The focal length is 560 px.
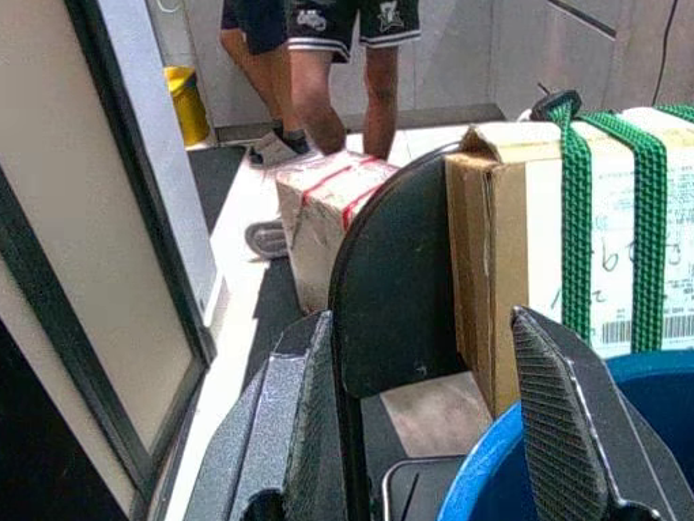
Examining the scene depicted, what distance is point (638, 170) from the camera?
0.272 meters

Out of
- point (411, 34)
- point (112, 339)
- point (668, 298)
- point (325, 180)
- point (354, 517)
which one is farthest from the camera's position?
point (411, 34)

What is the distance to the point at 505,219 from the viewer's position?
278mm

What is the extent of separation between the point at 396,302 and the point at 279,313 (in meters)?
0.842

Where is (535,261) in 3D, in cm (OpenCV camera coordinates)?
(9.7, 0.1, 28.2)

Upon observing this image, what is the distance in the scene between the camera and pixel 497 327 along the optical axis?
29.1 cm

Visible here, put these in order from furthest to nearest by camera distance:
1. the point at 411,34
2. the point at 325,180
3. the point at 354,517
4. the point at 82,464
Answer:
the point at 411,34
the point at 325,180
the point at 354,517
the point at 82,464

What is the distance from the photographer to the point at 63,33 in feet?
2.636

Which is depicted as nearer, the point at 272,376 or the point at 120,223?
the point at 272,376

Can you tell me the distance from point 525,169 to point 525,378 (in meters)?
0.194

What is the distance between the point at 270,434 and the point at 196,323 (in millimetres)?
1038

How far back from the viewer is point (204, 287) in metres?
1.124

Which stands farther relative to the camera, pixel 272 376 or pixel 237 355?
pixel 237 355

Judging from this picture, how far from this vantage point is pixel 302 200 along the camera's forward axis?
1022 mm

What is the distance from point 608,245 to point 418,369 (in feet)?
0.578

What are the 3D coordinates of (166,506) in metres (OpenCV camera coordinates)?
(-0.291, 0.398, 0.891)

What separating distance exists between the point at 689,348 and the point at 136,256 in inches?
33.10

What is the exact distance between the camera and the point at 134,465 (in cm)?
87.0

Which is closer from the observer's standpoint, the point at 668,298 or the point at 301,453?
the point at 301,453

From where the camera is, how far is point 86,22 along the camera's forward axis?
2.730 feet

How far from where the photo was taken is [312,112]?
1180 mm

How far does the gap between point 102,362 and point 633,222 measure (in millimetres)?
769

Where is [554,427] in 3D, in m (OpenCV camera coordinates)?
(0.032, 0.026, 0.084)
